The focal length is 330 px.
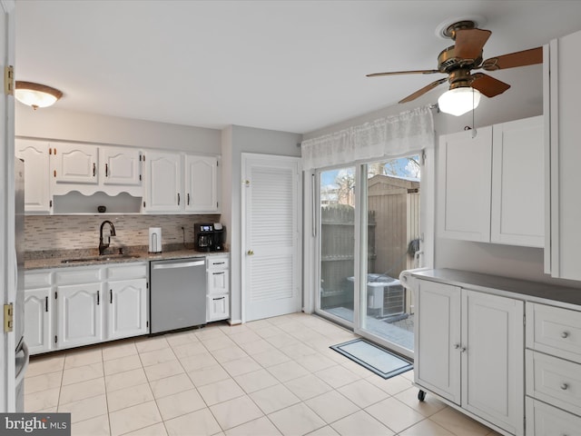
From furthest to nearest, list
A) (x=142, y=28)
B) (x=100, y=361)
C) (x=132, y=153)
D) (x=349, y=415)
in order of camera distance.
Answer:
(x=132, y=153) → (x=100, y=361) → (x=349, y=415) → (x=142, y=28)

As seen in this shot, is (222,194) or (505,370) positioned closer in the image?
(505,370)

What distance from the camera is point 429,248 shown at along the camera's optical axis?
2898mm

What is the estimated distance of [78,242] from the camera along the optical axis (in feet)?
12.3

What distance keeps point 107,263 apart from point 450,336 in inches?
128

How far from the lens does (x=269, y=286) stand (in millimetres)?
4344

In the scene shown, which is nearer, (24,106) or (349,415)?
(349,415)

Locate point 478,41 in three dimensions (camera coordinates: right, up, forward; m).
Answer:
(0.89, 0.83, 1.54)

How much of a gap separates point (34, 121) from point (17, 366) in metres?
2.87

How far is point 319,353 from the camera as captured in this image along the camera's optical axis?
329 cm

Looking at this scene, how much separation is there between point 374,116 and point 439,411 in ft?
8.83

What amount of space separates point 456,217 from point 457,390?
1.19m

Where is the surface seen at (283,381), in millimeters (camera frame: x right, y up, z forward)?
(-58, -1378, 2766)

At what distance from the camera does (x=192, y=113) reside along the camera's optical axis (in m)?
3.57

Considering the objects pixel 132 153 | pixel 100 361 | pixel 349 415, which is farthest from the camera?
pixel 132 153

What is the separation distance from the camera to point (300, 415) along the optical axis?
230 centimetres

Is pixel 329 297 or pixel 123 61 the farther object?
pixel 329 297

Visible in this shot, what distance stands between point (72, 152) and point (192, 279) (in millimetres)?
1880

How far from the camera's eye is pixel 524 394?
1854 millimetres

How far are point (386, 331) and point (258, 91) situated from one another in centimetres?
276

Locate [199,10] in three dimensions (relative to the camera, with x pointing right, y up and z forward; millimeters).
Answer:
(-487, 1108, 1746)

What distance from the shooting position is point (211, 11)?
1754mm

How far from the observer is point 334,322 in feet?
13.7
